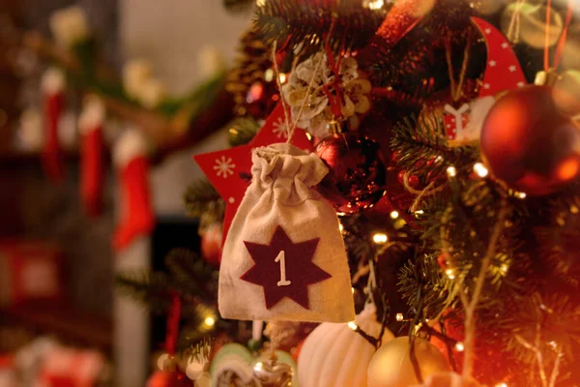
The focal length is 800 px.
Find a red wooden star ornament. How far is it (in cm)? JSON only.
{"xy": [240, 163], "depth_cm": 69.3}
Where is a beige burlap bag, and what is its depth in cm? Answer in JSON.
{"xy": [284, 245], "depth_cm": 62.3}
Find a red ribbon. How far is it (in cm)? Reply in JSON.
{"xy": [173, 324], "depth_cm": 84.3}
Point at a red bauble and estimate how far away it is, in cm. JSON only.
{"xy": [352, 171], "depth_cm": 63.2}
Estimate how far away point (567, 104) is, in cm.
54.8
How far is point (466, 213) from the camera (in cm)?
57.4
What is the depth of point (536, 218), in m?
0.626
